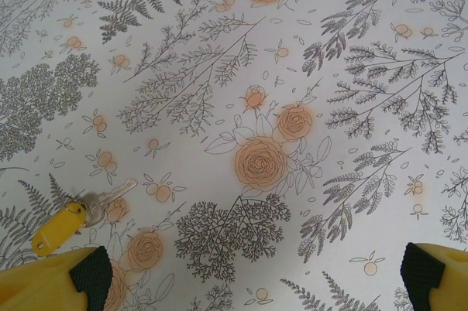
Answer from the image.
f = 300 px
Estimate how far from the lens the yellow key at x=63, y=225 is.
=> 22.9 cm, roughly.
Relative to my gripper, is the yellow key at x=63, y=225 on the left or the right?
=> Left, judging by the image.
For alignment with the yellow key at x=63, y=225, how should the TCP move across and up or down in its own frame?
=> It's 14.5 cm left and 8.1 cm down in the gripper's frame.
